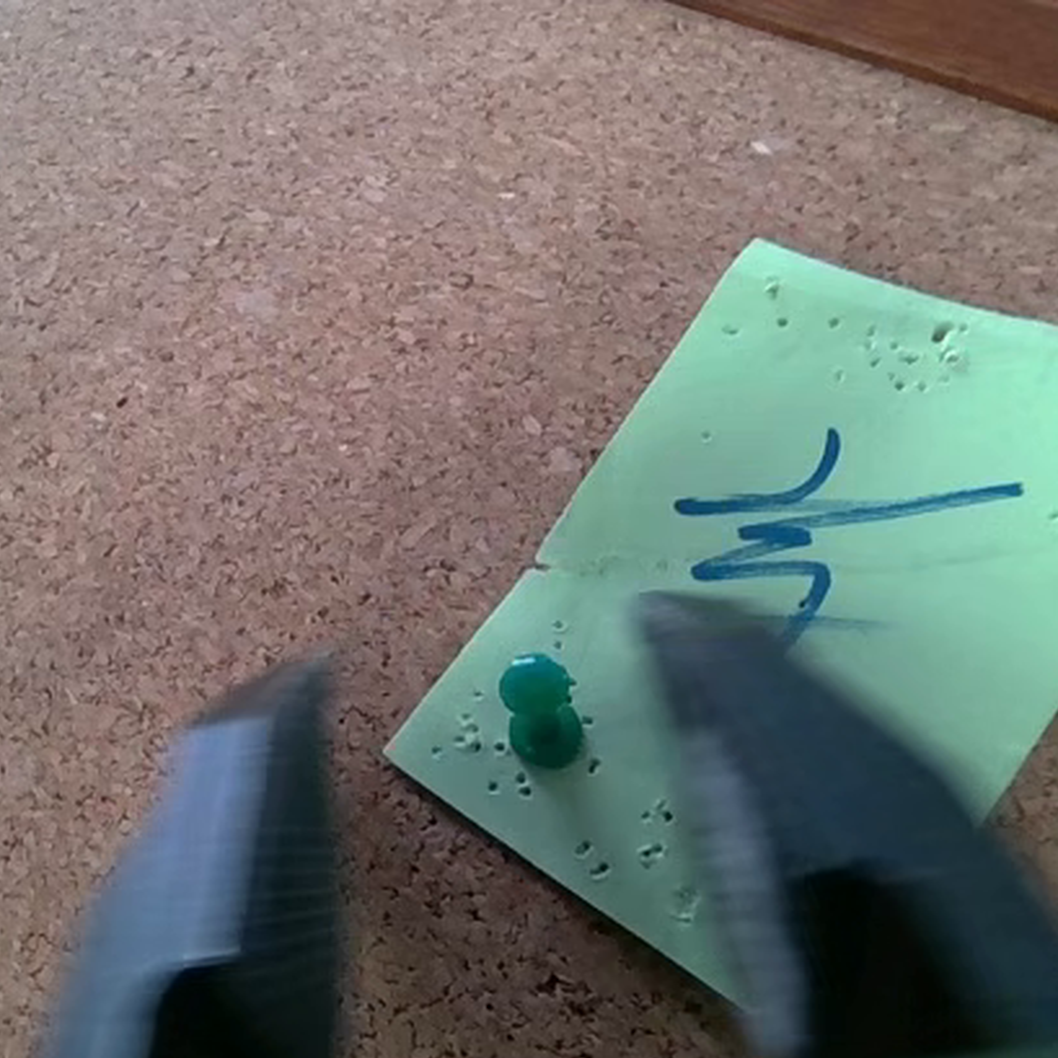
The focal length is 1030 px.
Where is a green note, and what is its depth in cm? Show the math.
Location: (857, 572)
Endpoints: (618, 430), (1040, 733)
Size in pixels = sqrt((1040 - 618)^2 + (733 - 430)^2) = 520 px
Physical size ≈ 5.7 cm
Depth = focal length * physical size / size in pixels = 1030 * 5.7 / 520 = 11.3 cm
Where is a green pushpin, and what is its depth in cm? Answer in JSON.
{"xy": [539, 712], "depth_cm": 10.4}
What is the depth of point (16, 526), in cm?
13.8
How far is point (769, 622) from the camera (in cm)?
11.1
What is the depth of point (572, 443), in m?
0.129
